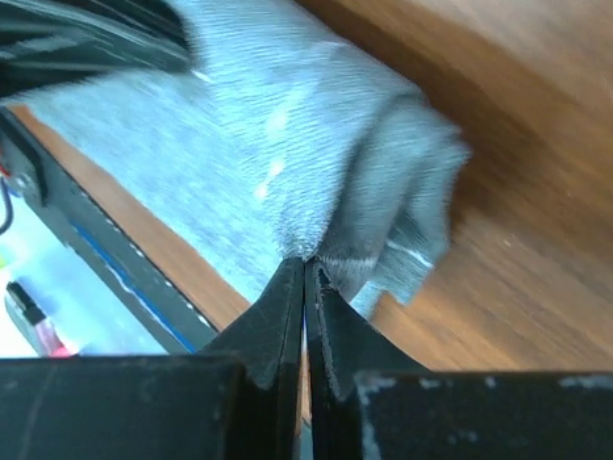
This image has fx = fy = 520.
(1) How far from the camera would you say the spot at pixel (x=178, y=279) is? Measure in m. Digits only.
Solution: 0.354
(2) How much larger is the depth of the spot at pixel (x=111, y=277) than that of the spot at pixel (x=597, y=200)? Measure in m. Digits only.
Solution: 0.317
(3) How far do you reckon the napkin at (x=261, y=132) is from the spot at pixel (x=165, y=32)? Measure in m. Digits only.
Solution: 0.058
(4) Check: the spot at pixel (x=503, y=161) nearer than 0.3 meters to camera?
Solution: yes
